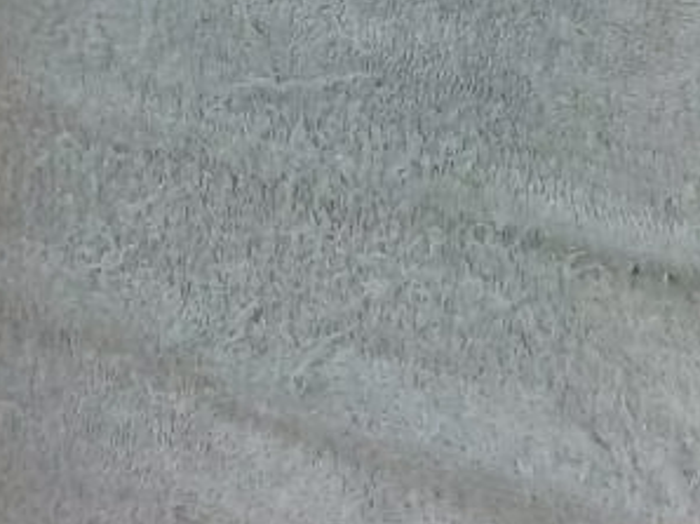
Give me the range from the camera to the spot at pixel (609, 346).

14.8 in

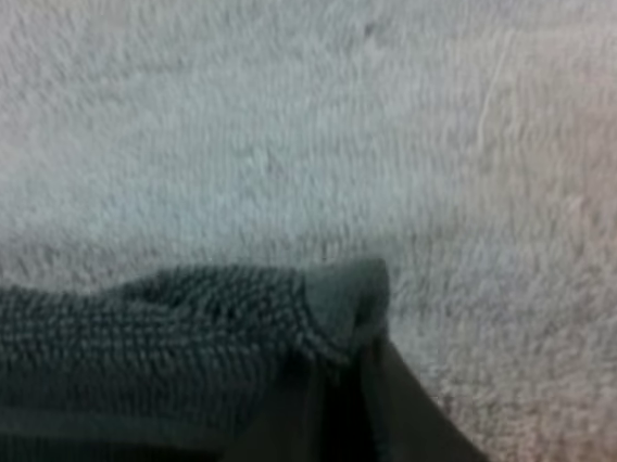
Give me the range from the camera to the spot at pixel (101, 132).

7.6 in

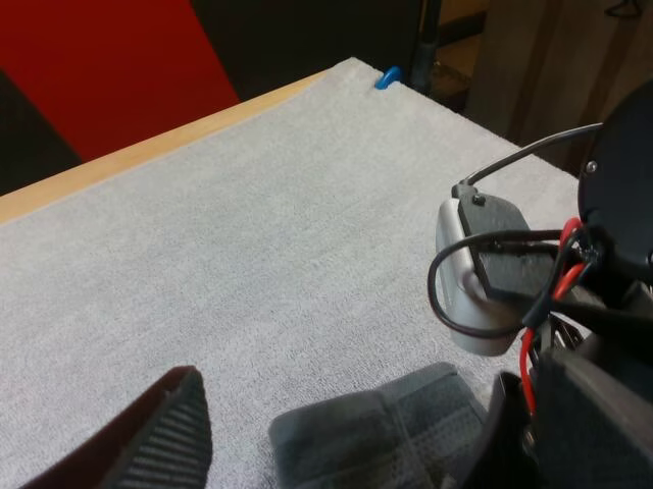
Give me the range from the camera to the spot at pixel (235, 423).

17.5 in

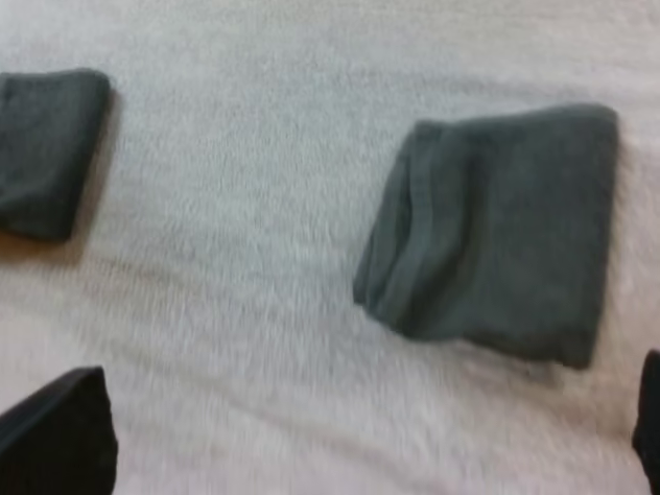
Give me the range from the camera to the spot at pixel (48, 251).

21.0 in

